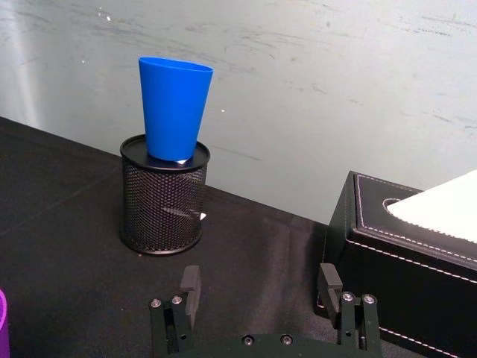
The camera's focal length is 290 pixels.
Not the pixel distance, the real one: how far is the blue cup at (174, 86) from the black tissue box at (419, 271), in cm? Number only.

23.4

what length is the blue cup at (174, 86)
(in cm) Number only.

9.3

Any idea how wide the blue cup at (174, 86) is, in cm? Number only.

5.0

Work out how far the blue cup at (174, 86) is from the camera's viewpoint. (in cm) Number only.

23.0

